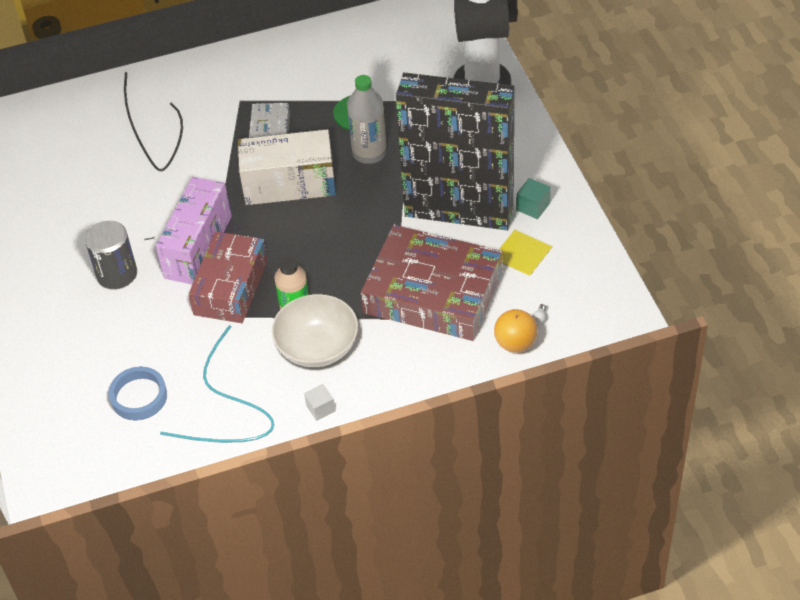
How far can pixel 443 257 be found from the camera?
270.3 cm

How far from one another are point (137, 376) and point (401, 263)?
19.30 inches

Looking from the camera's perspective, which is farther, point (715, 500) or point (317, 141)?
point (715, 500)

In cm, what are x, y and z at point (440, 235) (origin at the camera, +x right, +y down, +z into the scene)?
(7.3, -11.6, 281.7)

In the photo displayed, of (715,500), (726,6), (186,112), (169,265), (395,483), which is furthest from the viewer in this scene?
(726,6)

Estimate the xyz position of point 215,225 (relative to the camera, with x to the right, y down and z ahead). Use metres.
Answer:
(-0.331, -0.134, 2.797)

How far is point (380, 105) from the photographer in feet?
9.344

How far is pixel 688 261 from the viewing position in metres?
3.724

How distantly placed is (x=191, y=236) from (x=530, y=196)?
0.609m

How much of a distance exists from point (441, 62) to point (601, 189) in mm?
908

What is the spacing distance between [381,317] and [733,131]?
162.8 centimetres

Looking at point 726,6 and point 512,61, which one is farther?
point 726,6

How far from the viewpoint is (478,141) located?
2654mm

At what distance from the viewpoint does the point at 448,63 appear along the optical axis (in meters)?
3.101

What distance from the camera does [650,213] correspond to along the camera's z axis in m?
3.826

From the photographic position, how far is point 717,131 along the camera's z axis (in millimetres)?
3990

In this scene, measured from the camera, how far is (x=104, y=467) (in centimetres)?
253.8
